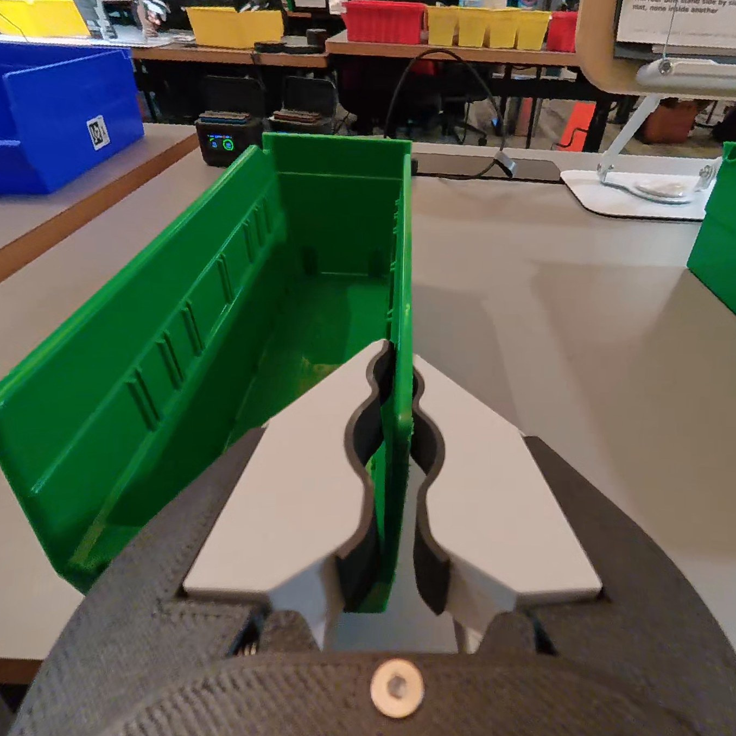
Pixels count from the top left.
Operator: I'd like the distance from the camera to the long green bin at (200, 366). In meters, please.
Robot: Roughly 0.208 m from the viewpoint.
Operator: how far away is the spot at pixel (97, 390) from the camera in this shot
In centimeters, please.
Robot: I'd say 14.5 cm.
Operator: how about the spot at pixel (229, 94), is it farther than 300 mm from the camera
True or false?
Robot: true
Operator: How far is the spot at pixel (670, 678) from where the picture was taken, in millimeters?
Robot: Approximately 50 mm.
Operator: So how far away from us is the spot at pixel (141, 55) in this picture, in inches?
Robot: Around 63.5 in.
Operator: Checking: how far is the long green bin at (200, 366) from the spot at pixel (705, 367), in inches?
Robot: Approximately 12.4 in.
